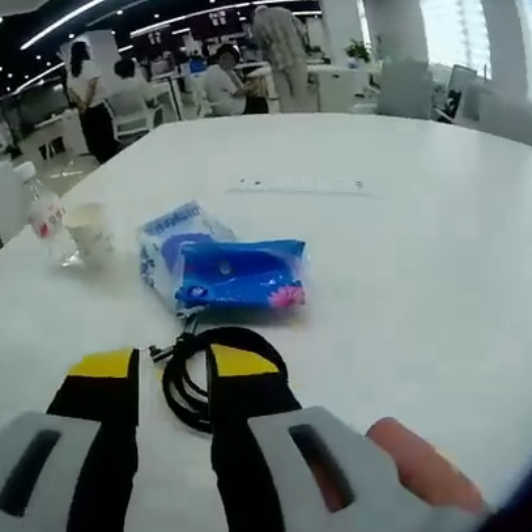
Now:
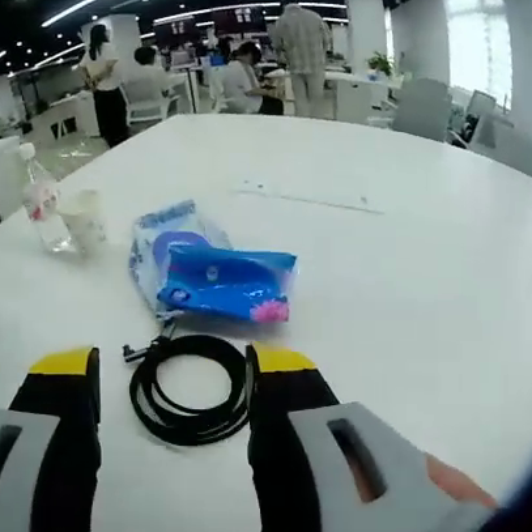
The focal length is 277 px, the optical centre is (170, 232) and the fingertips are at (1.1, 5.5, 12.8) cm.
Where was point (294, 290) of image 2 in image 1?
[307, 274]
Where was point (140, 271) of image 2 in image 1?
[153, 275]
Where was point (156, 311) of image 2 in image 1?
[176, 310]
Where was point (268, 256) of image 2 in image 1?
[276, 245]
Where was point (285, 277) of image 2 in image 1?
[296, 263]
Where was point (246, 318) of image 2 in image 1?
[265, 306]
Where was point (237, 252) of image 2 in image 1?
[246, 245]
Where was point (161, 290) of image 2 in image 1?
[178, 290]
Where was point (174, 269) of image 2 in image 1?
[189, 268]
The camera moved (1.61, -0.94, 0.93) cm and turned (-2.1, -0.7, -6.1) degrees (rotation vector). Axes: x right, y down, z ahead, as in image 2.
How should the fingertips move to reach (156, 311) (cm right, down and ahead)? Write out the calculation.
In image 1: (176, 310)
Lens distortion: small
With the camera's turn undone = (176, 310) rotated by (2.1, 0.7, 6.1) degrees = (172, 300)
Disparity in x = 172 - 156 = 16 px
Pixels from centre = 172 - 170 = 2 px
Depth = (focal length * move right - pixels from centre * move ahead) / disparity = (277 * 1.61 - 2 * 0.93) / 16 = (445.97 - 1.86) / 16 = 444.11 / 16 = 27.8 cm
Right of the camera ≈ -1.5 cm
Down from the camera ≈ 8.2 cm
From the fingertips = (right, down, depth) - fingertips = (-1.5, 8.2, 27.8) - (1.1, 5.5, 12.8) = (-2.6, 2.7, 15.0) cm
If I closed now, would that point be between the fingertips? no
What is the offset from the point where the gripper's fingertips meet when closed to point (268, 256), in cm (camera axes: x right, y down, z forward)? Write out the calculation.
In image 1: (276, 245)
Lens distortion: too large to triangulate
Depth ≈ 25.9 cm
Right of the camera ≈ 9.6 cm
Down from the camera ≈ 2.4 cm
From the fingertips = (right, down, depth) - fingertips = (9.6, 2.4, 25.9) - (1.1, 5.5, 12.8) = (8.5, -3.1, 13.1) cm
If I closed now, would that point be between the fingertips? no
